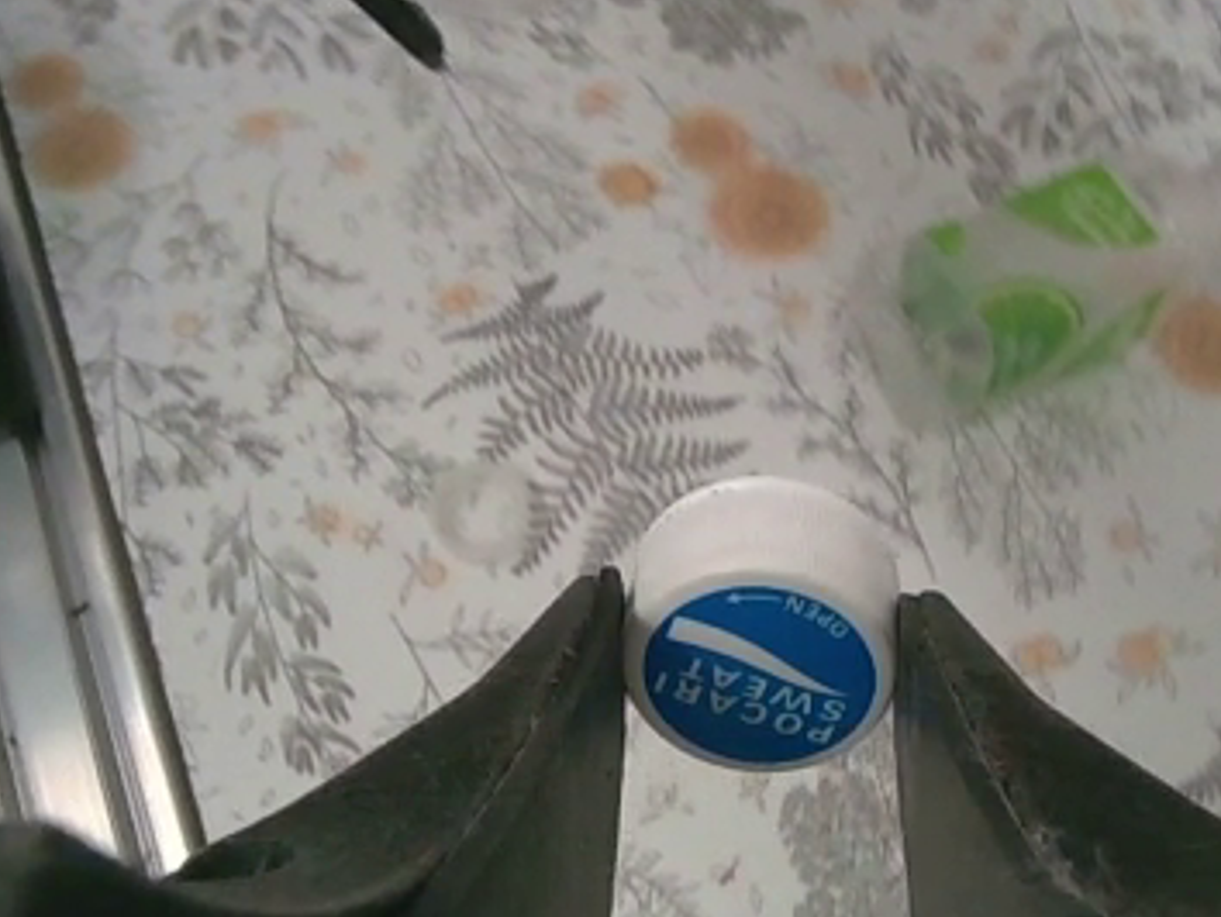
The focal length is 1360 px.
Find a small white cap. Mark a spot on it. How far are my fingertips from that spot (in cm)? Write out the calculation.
Where the fingertips would meet: at (763, 617), depth ≈ 14.9 cm
Small white cap: at (760, 601), depth ≈ 13.7 cm
Ahead = object depth - fingertip depth = 13.7 - 14.9 = -1.2 cm
Right of the fingertips ≈ 0.0 cm
Down from the fingertips ≈ -0.3 cm
Straight-line distance = √(ahead² + right² + down²) = √((-1.2)² + 0.0² + (-0.3)²) = 1.2 cm
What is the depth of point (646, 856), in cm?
40.7
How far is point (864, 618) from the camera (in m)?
0.14
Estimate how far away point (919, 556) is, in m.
0.46
